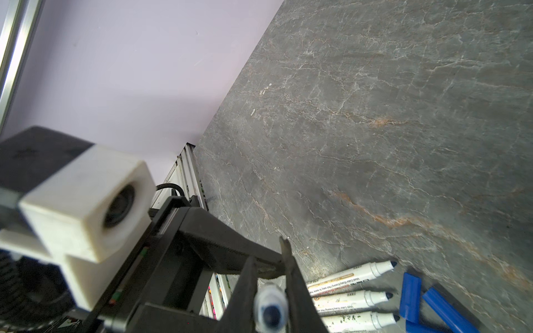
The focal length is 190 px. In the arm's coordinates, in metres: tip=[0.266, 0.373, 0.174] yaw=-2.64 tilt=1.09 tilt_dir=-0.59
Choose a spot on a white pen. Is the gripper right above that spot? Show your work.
White pen: pixel (369, 271)
Where the gripper would land: (366, 258)
Offset right in the image ≈ 0.004 m
Offset up in the image ≈ -0.010 m
Image right, in the arm's axes = (cos(yaw), sin(yaw)) = (cos(-2.64), sin(-2.64)) = (-0.877, -0.481)
Image up, in the arm's axes = (-sin(yaw), cos(yaw)) = (0.481, -0.877)
Move = offset right * image right + offset up * image up = 0.004 * (-0.877, -0.481) + (-0.010) * (0.481, -0.877) = (-0.008, 0.007) m
New position = tip + move = (0.266, 0.373) + (-0.008, 0.007) = (0.258, 0.380) m
Distance to move = sqrt((-0.008)^2 + 0.007^2) = 0.011 m
Lined up (within 0.02 m)? 0.011 < 0.02, so yes
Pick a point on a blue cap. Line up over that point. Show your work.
Blue cap: pixel (458, 323)
Where the gripper would land: (366, 258)
Offset right in the image ≈ 0.061 m
Offset up in the image ≈ -0.041 m
Image right, in the arm's axes = (cos(yaw), sin(yaw)) = (cos(-2.64), sin(-2.64)) = (-0.877, -0.481)
Image up, in the arm's axes = (-sin(yaw), cos(yaw)) = (0.481, -0.877)
Move = offset right * image right + offset up * image up = 0.061 * (-0.877, -0.481) + (-0.041) * (0.481, -0.877) = (-0.073, 0.007) m
New position = tip + move = (0.266, 0.373) + (-0.073, 0.007) = (0.193, 0.380) m
Distance to move = sqrt((-0.073)^2 + 0.007^2) = 0.073 m
Already lined up (within 0.02 m)? 0.073 >= 0.02, so no
